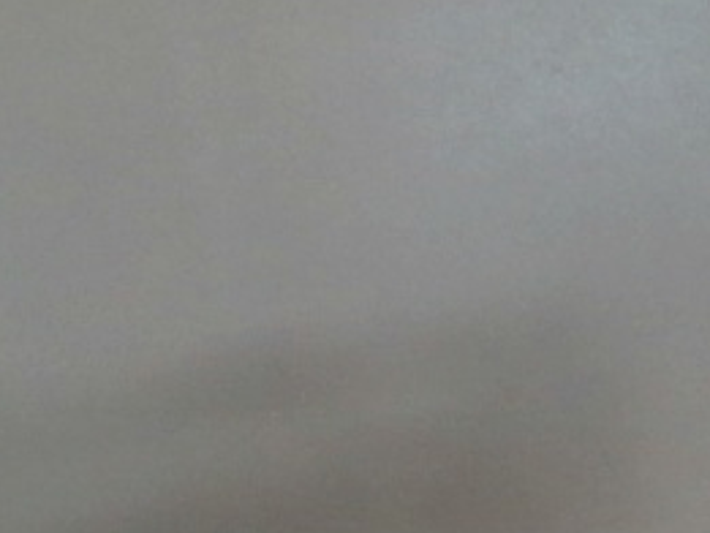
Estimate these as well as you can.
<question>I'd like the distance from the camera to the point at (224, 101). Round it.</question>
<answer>About 64 cm</answer>
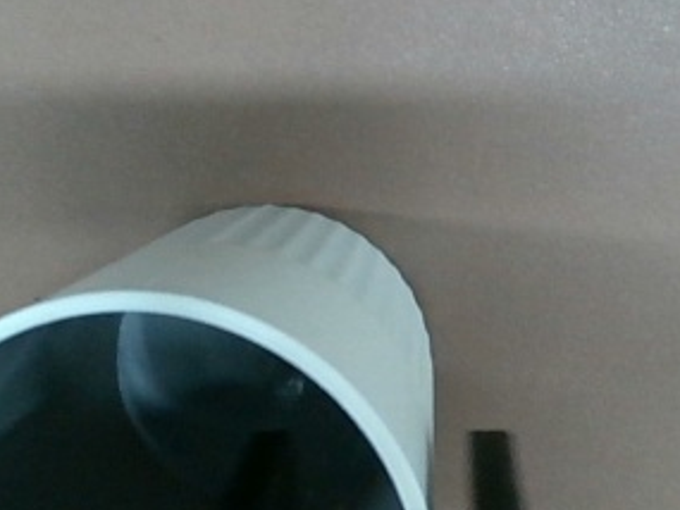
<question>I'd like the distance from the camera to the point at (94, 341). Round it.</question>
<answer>About 21 cm</answer>
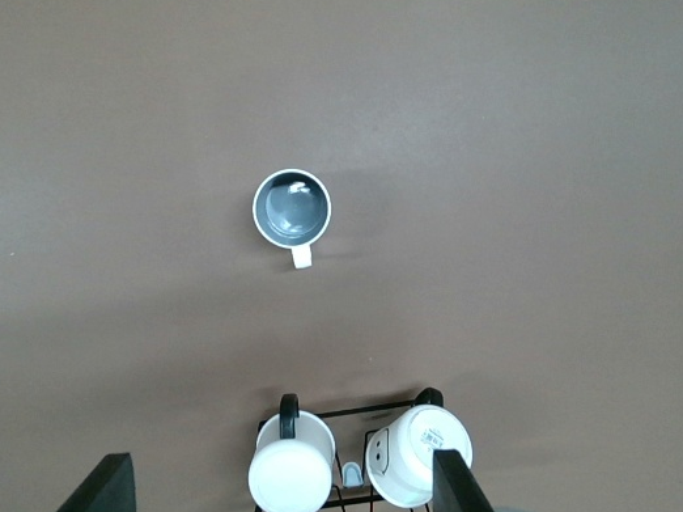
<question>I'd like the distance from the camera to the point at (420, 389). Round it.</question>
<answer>About 66 cm</answer>
